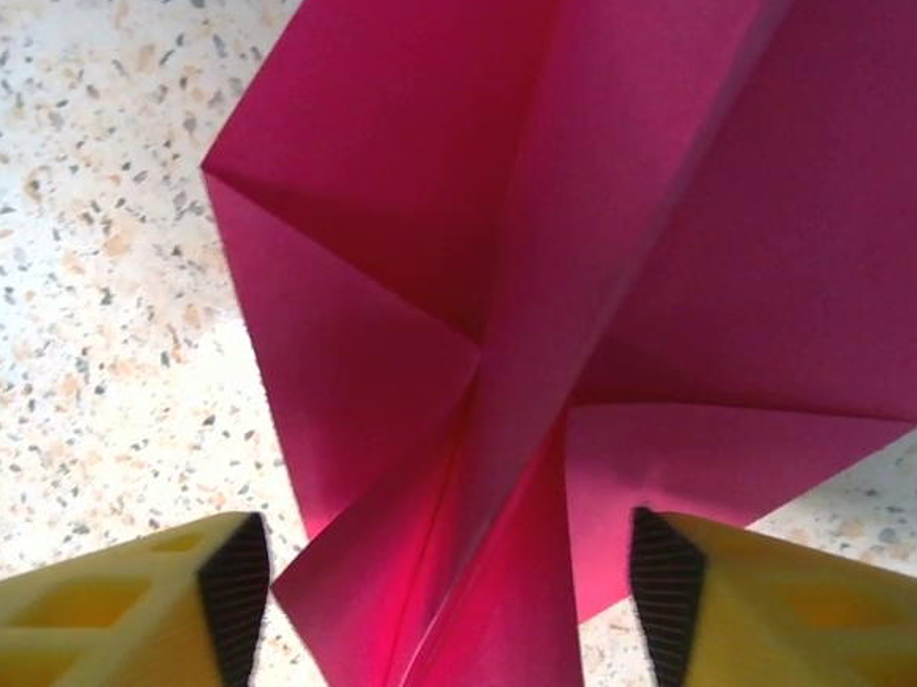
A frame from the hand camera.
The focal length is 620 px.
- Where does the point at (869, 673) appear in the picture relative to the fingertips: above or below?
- below
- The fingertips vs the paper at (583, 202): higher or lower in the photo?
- lower
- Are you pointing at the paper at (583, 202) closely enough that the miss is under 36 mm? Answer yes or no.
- no
